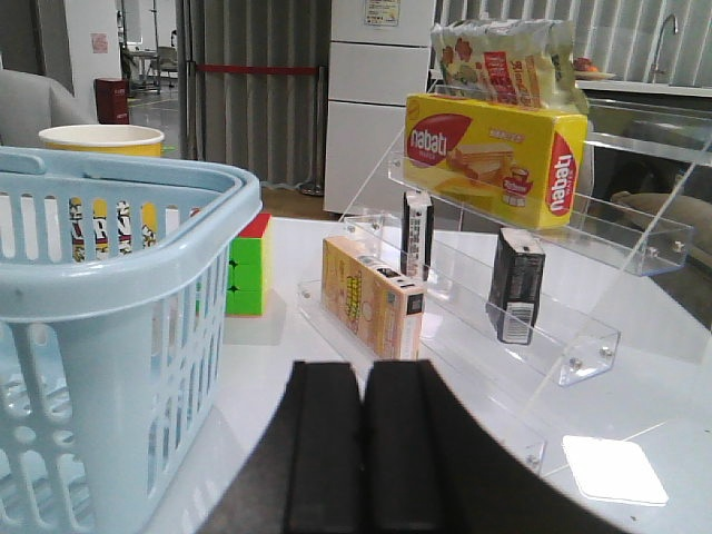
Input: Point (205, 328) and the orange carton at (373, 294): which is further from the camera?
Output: the orange carton at (373, 294)
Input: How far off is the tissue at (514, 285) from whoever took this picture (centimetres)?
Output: about 39.1 cm
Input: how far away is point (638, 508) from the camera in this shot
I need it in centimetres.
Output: about 36.6 cm
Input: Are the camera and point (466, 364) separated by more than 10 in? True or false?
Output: true
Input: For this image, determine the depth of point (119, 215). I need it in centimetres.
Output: about 42.5 cm
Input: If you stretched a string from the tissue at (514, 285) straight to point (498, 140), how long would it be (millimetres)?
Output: about 138 mm
